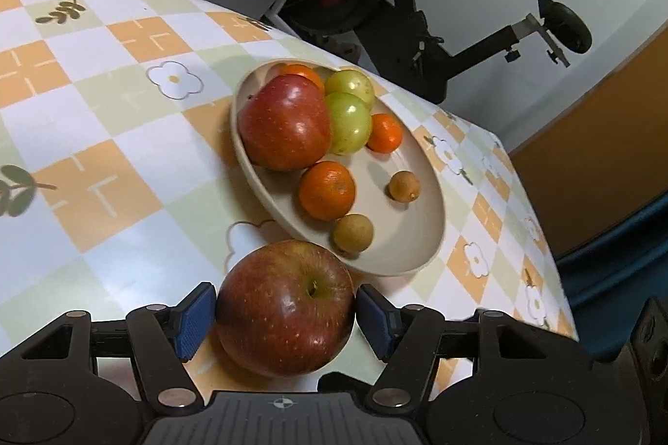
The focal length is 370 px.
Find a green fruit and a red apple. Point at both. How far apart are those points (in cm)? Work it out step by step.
Green fruit: at (349, 114), depth ≈ 25.4 cm
Red apple: at (284, 305), depth ≈ 13.6 cm
Gap in the image plane ≈ 11.4 cm
Depth gap = 25.4 − 13.6 = 11.8 cm
Total distance = √(gap in the image plane² + depth gap²) = √(11.4² + 11.8²) = 16.4 cm
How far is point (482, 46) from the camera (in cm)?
93.4
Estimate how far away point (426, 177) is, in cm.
31.5
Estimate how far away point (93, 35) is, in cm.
23.1
